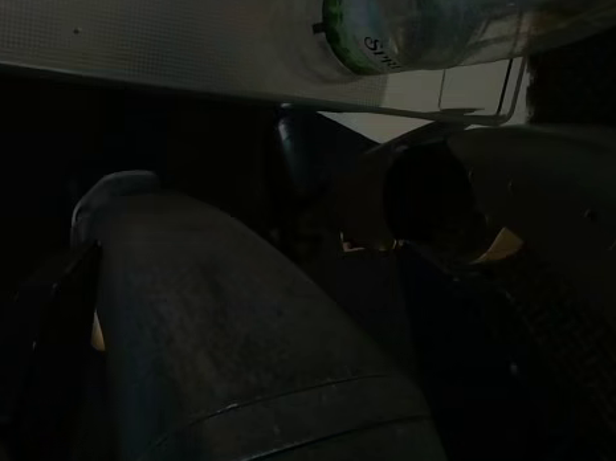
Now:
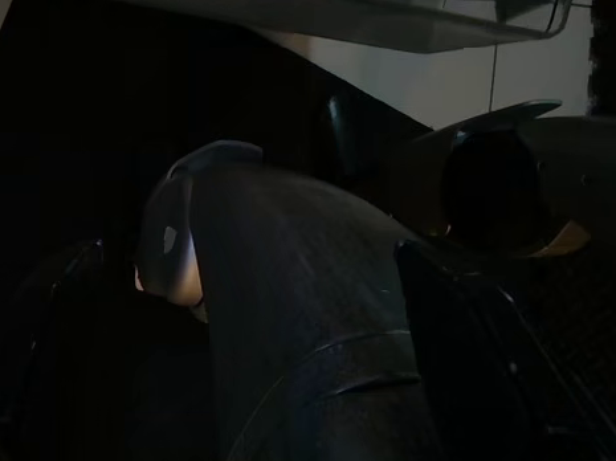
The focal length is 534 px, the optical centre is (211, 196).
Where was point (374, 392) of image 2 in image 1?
on the gripper
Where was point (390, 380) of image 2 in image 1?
on the gripper
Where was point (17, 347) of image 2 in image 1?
on the gripper
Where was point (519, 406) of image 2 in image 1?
on the gripper
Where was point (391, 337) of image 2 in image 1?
on the gripper
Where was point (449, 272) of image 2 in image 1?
on the gripper
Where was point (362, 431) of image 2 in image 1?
on the gripper
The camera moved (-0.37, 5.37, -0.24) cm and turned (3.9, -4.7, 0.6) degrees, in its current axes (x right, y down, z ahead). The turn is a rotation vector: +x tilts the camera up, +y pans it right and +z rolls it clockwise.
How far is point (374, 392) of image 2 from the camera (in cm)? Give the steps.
Same point in image 1: it moves with the camera, so can't triangulate
Depth ≈ 10.4 cm
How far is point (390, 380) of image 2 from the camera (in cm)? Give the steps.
Same point in image 1: it moves with the camera, so can't triangulate
Depth ≈ 10.7 cm
